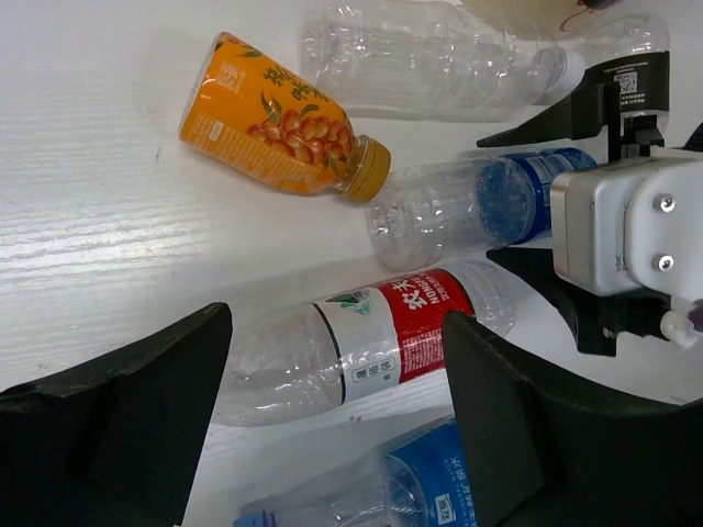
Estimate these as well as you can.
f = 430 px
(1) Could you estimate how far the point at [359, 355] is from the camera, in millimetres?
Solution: 233
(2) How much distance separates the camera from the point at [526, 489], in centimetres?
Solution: 7.7
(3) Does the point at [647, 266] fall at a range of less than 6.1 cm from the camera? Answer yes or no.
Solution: No.
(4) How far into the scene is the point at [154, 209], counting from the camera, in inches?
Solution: 9.9
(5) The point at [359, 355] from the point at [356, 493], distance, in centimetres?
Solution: 12.6
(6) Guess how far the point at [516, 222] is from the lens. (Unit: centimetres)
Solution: 29.7
